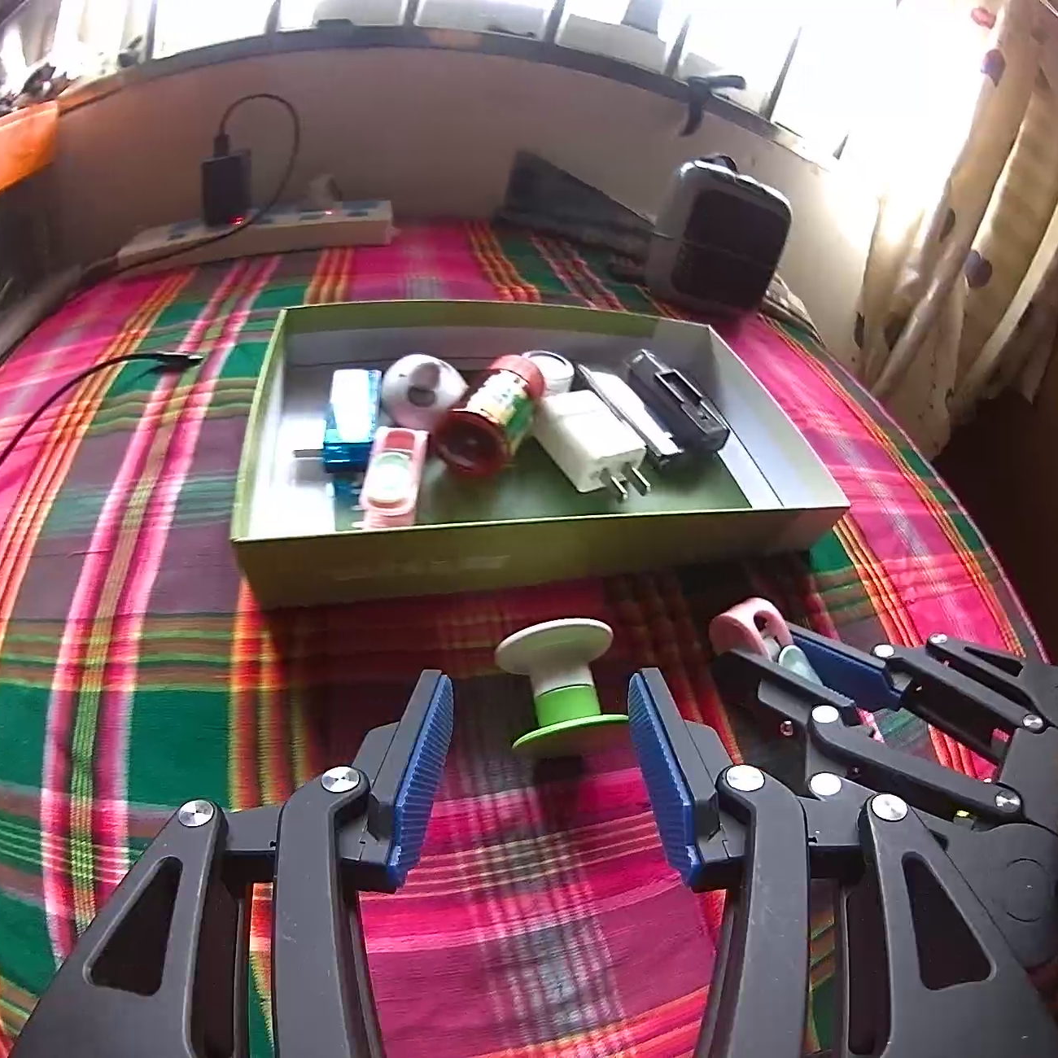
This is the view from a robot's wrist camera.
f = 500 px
the red can width estimate: 28 mm.
